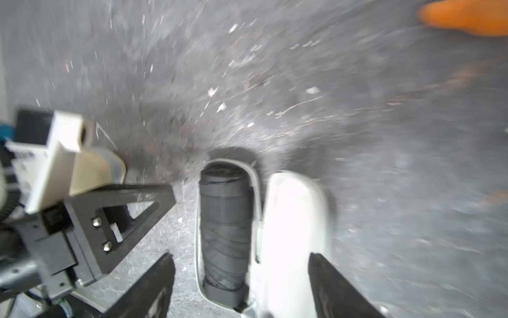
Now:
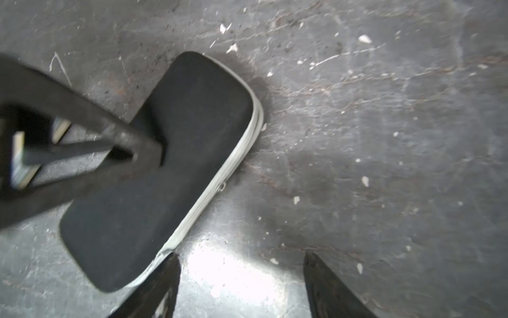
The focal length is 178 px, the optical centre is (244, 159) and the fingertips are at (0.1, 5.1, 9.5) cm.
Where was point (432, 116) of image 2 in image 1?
[361, 144]
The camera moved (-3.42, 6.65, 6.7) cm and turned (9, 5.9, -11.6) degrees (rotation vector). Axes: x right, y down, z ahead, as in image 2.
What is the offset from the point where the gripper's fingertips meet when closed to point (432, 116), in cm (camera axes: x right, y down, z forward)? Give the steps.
Same point in image 1: (361, 144)
Lens distortion: small
Without the rotation = (361, 144) rotated by (-9, -5.9, 11.6) degrees = (335, 193)
Parallax in x = 335 - 432 = -97 px
Pixels from centre = 335 - 244 = 91 px
Depth = (focal length * move right - pixels from centre * move ahead) / parallax = (178 * (-3.42) - 91 * 6.7) / (-97) = (-608.76 - 609.7) / (-97) = -1218.46 / (-97) = 12.6 cm
Right of the camera: about 13.3 cm
Down from the camera: about -2.8 cm
From the fingertips = (right, down, depth) - fingertips = (13.3, -2.8, 12.6) - (0.1, 5.1, 9.5) = (13.2, -7.9, 3.1) cm
Would the fingertips close on that exact spot? no
